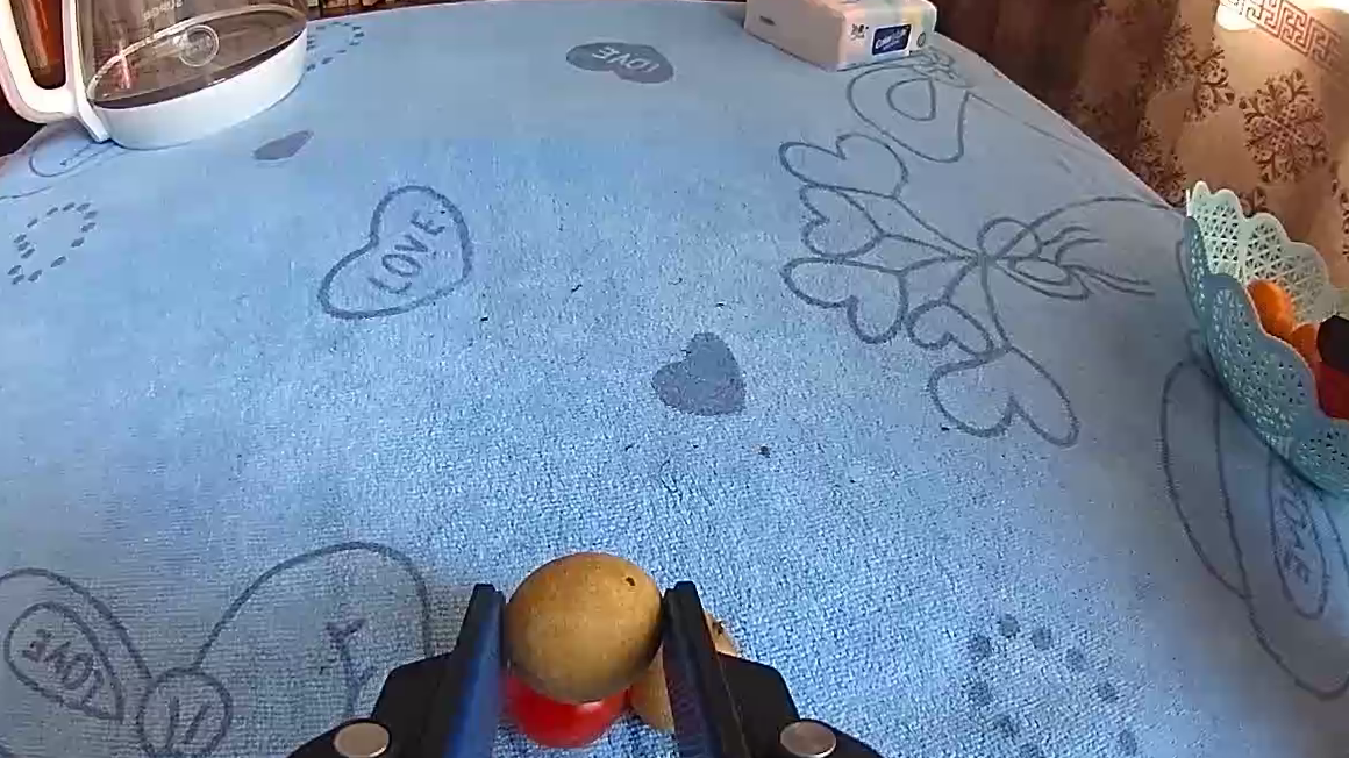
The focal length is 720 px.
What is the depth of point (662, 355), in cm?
23.6
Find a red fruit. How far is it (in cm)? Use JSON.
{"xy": [548, 722], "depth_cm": 14.0}
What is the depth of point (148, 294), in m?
0.25
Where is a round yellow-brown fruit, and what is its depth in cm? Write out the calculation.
Pixel: (587, 612)
Endpoints: (582, 553), (582, 702)
Apparent size = 702 - 553 = 149 px
Actual size: about 2.5 cm
Depth = focal length * actual size / apparent size = 720 * 2.5 / 149 = 12.1 cm
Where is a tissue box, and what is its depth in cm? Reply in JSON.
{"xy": [853, 24], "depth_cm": 40.6}
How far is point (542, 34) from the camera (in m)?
0.44
